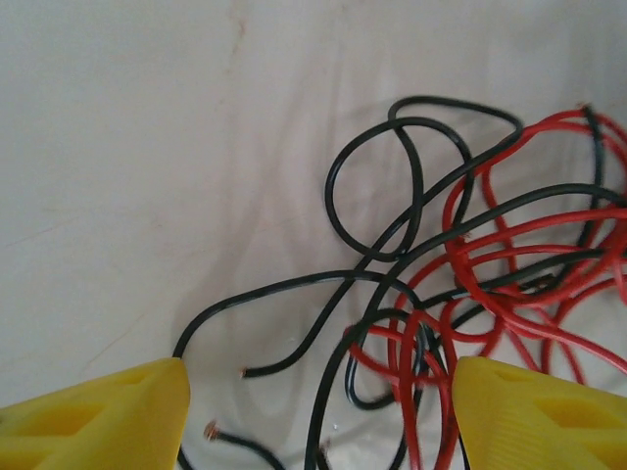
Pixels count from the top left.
- depth reading for pixel (486, 153): 15.5 cm
- depth reading for pixel (273, 415): 13.8 cm
- depth reading for pixel (576, 113): 16.9 cm
- depth reading for pixel (498, 334): 15.0 cm
